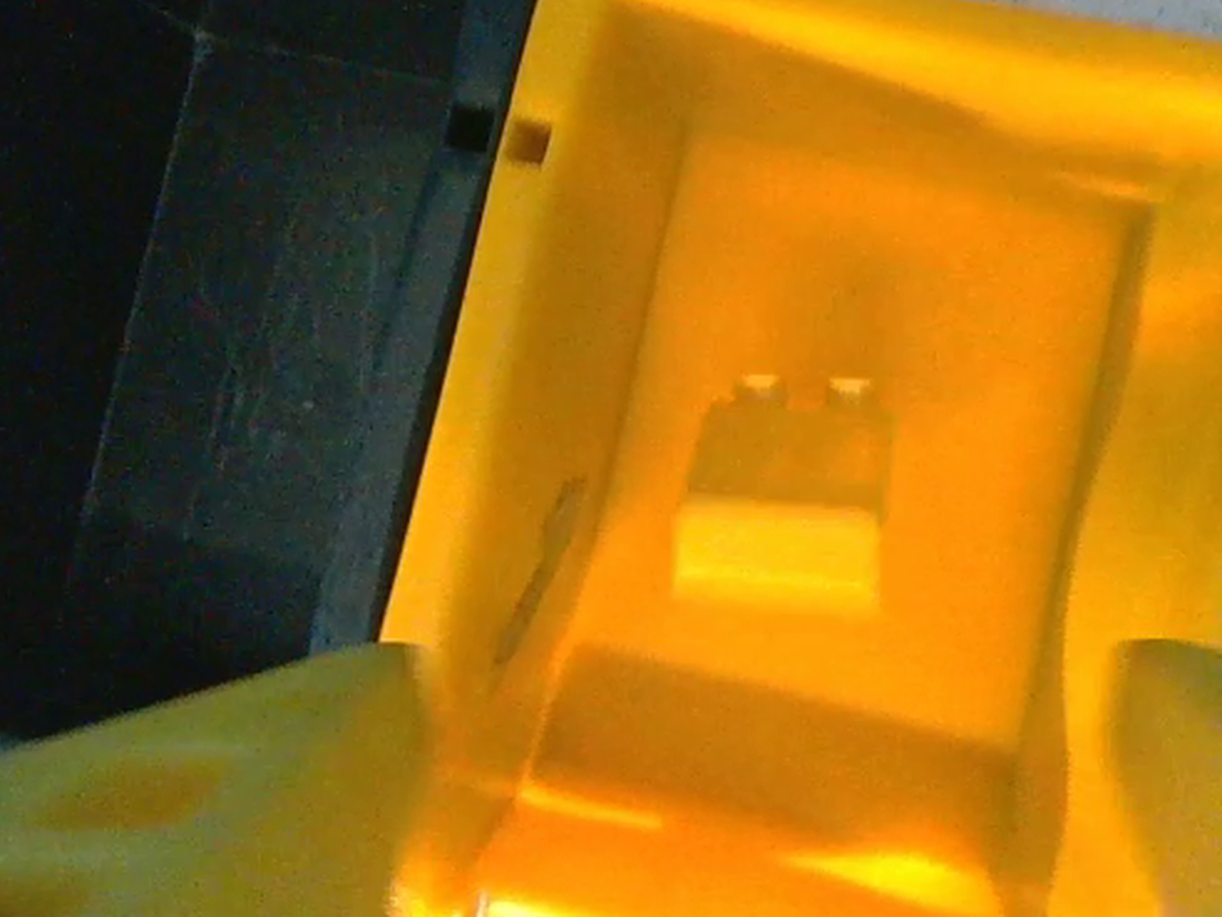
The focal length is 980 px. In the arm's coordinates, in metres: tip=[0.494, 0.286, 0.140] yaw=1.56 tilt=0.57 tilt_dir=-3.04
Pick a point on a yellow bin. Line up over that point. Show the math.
Yellow bin: pixel (579, 296)
Going straight down, the gripper lands at: (797, 584)
Gap right in the picture ~ -0.036 m
Gap up in the picture ~ 0.049 m
Picture right, in the arm's axes = (cos(yaw), sin(yaw)) = (cos(1.56), sin(1.56)) = (0.011, 1.000)
Picture up, in the arm's axes = (-sin(yaw), cos(yaw)) = (-1.000, 0.011)
Move = gap right * picture right + gap up * picture up = -0.036 * (0.011, 1.000) + 0.049 * (-1.000, 0.011) = (-0.049, -0.035) m
Goal = tip + move = (0.494, 0.286) + (-0.049, -0.035) = (0.445, 0.251) m
Length of the move = sqrt((-0.049)**2 + (-0.035)**2) = 0.060 m
Lined up already (within 0.02 m)? 0.060 >= 0.02, so no
